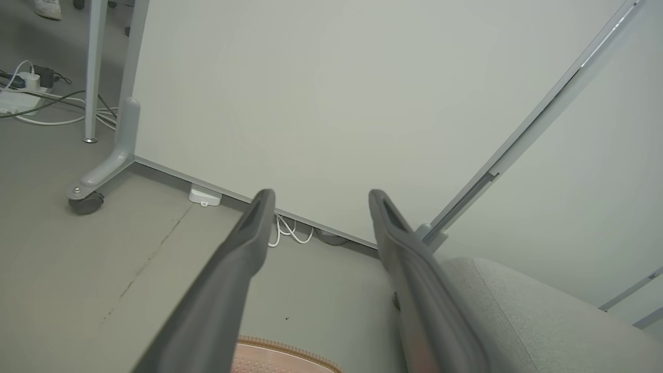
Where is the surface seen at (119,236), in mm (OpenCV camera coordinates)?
(-507, 140, 590)

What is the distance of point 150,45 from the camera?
57.5 centimetres

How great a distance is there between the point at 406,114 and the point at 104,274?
0.793m

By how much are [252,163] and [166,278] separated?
353mm

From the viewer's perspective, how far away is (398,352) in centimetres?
68.8

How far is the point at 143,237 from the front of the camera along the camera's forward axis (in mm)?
618

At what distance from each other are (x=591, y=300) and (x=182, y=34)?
192.9 centimetres

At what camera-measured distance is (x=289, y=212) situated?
32.91 inches

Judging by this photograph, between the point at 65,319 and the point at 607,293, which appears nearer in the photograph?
the point at 65,319

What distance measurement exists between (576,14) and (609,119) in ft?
1.114

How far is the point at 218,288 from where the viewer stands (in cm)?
6.6

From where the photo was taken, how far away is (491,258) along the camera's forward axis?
0.984 meters

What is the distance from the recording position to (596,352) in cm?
45.3

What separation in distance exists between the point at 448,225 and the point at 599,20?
679 millimetres

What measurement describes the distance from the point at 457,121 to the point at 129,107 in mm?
869

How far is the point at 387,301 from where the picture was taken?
835 mm

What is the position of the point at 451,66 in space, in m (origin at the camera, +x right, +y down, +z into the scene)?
(0.299, -0.279, 0.623)

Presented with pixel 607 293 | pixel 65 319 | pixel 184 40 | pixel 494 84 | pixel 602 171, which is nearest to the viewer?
pixel 65 319

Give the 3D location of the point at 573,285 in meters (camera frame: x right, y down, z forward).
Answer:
(1.088, 0.482, 1.087)

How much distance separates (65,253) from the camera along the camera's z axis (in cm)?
50.4

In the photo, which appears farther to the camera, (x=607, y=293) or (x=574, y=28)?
(x=607, y=293)

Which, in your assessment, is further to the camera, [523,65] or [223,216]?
[223,216]

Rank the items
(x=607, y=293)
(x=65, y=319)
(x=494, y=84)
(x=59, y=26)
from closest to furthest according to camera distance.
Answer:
(x=65, y=319)
(x=494, y=84)
(x=607, y=293)
(x=59, y=26)
